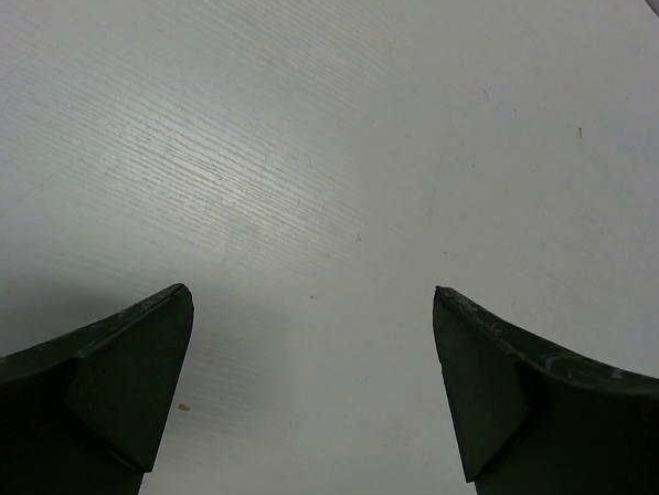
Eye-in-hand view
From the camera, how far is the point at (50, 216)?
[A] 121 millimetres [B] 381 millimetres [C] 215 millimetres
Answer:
C
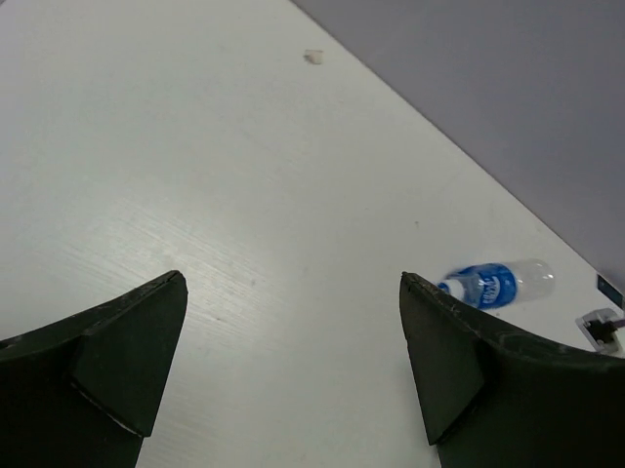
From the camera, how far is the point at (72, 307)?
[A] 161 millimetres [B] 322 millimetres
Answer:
B
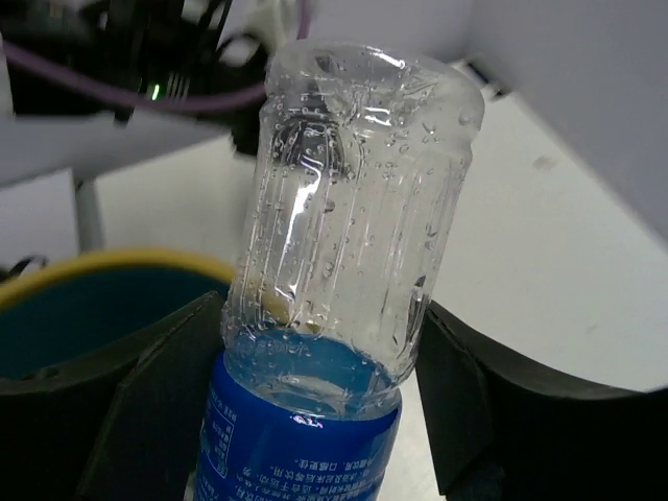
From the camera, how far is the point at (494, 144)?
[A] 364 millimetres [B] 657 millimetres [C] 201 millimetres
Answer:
B
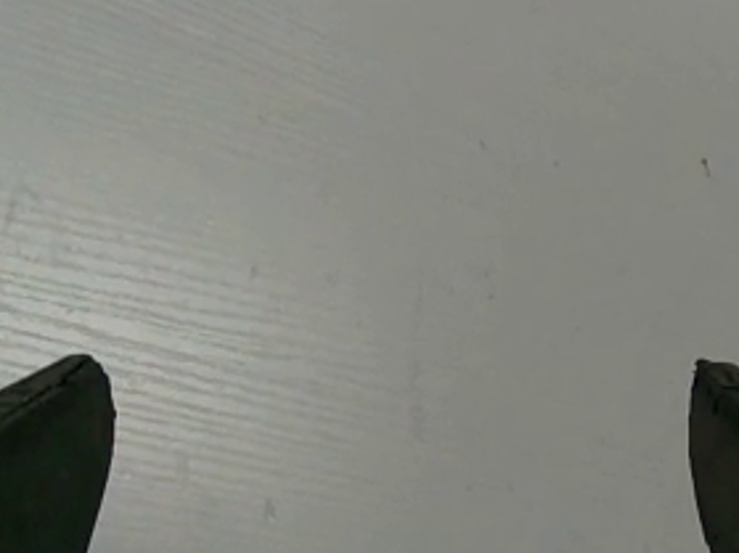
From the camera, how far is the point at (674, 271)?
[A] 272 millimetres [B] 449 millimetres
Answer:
B
